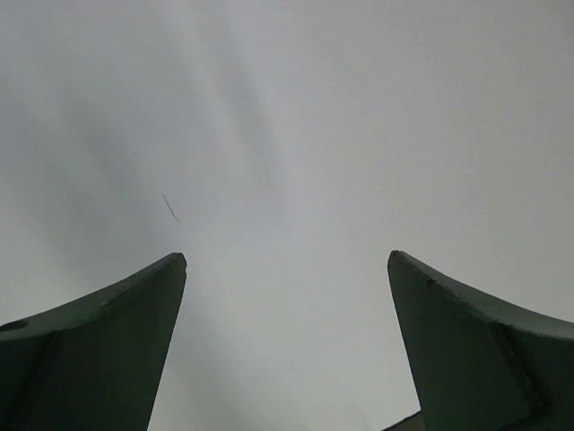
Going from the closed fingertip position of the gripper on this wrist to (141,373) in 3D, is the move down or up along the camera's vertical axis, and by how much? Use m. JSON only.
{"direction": "down", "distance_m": 0.031}

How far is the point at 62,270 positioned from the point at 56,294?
0.067ft

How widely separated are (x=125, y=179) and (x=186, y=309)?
0.119 m

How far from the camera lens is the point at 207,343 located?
0.311 meters

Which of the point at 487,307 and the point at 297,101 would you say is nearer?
the point at 487,307

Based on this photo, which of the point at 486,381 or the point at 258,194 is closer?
the point at 486,381

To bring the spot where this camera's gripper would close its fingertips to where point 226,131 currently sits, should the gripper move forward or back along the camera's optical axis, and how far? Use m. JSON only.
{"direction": "forward", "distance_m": 0.124}

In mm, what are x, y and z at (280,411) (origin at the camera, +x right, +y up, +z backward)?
(-8, -199, -345)

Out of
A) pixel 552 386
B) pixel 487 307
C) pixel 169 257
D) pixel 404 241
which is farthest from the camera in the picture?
pixel 404 241

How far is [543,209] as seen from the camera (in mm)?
349

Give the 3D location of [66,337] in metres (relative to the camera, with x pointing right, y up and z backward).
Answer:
(-0.045, -0.026, -0.071)

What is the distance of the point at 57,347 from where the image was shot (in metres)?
0.068

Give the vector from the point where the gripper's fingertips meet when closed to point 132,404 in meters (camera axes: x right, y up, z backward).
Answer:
(-0.043, -0.038, 0.050)

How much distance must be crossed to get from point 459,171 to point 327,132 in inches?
5.18

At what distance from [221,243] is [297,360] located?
0.455 ft

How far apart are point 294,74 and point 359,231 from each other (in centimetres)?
14.3

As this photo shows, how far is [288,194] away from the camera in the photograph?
0.969 feet

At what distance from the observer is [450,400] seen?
9.3cm

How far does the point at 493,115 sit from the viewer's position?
313mm

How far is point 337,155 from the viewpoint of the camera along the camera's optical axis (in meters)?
0.296

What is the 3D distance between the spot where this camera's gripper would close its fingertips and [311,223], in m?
0.158

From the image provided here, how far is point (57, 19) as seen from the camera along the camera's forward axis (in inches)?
9.23

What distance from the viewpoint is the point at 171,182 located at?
27.5 cm

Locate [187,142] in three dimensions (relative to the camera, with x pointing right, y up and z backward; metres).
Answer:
(-0.077, 0.053, -0.270)

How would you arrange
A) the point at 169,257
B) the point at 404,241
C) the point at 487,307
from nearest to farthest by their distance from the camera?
the point at 487,307 < the point at 169,257 < the point at 404,241

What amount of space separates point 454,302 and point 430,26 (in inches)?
10.61

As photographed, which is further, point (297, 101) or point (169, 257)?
point (297, 101)
